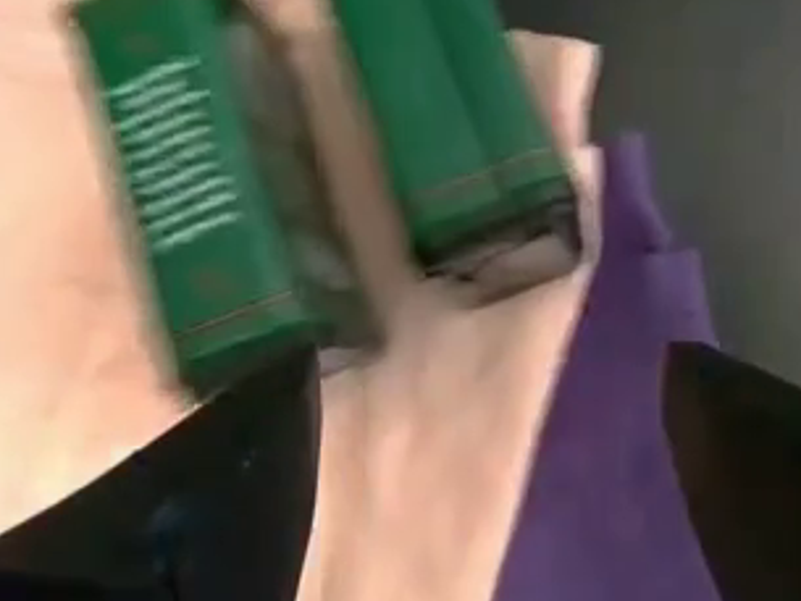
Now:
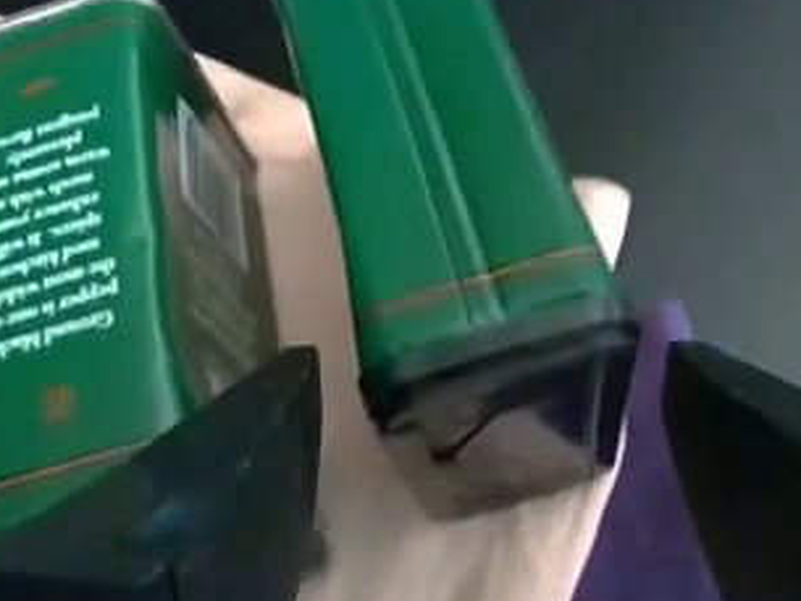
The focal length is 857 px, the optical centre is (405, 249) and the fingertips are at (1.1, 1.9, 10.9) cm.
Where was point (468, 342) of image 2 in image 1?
[476, 215]
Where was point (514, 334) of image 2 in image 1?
[507, 208]
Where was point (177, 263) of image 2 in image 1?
[267, 166]
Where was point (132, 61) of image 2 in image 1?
[204, 14]
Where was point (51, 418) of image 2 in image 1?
[207, 289]
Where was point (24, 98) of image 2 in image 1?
[129, 51]
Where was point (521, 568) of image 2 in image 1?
[527, 336]
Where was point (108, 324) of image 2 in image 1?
[232, 221]
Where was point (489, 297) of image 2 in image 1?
[489, 185]
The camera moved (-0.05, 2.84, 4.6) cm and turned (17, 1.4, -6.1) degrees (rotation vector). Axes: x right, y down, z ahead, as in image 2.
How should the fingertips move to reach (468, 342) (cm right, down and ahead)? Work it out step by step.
In image 1: (476, 215)
Lens distortion: small
Corrected for the turn = (476, 215) rotated by (-17, -1.4, 6.1) degrees = (446, 481)
Shift in y = 481 − 342 = 139 px
Pixels from centre = 481 − 249 = 232 px
Depth = (focal length × move down − pixels from centre × move ahead) / shift = (857 × 2.84 − 232 × 4.6) / 139 = (2433.88 − 1067.2) / 139 = 1366.68 / 139 = 9.8 cm
Right of the camera = (x − centre x) × depth / focal length = (468 − 405) × 9.8 / 857 = 0.7 cm
Down from the camera = (y − centre y) × depth / focal length = (342 − 249) × 9.8 / 857 = 1.1 cm
From the fingertips = (right, down, depth) − fingertips = (0.7, 1.1, 9.8) − (1.1, 1.9, 10.9) = (-0.4, -0.8, -1.1) cm
Between the fingers? maybe
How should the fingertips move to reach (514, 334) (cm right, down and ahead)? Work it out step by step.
In image 1: (507, 208)
Lens distortion: small
Corrected for the turn = (507, 208) rotated by (-17, -1.4, 6.1) degrees = (479, 477)
Shift in y = 477 − 334 = 143 px
Pixels from centre = 477 − 249 = 228 px
Depth = (focal length × move down − pixels from centre × move ahead) / shift = (857 × 2.84 − 228 × 4.6) / 143 = (2433.88 − 1048.8) / 143 = 1385.08 / 143 = 9.7 cm
Right of the camera = (x − centre x) × depth / focal length = (514 − 405) × 9.7 / 857 = 1.2 cm
Down from the camera = (y − centre y) × depth / focal length = (334 − 249) × 9.7 / 857 = 1.0 cm
From the fingertips = (right, down, depth) − fingertips = (1.2, 1.0, 9.7) − (1.1, 1.9, 10.9) = (0.1, -0.9, -1.2) cm
Between the fingers? maybe
